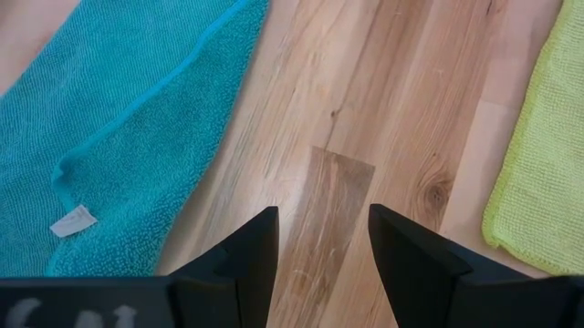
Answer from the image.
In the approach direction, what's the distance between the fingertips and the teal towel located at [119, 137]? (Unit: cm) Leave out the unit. 10
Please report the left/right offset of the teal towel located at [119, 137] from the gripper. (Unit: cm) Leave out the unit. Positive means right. -13
